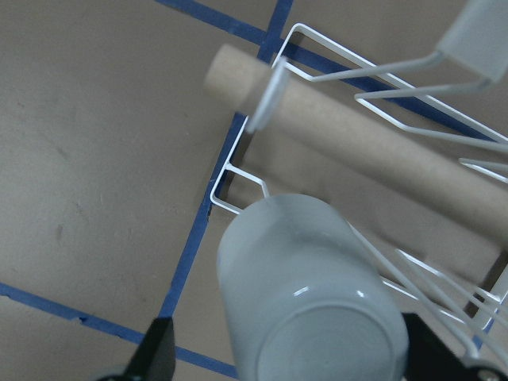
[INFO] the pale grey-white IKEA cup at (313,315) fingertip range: 5 cm
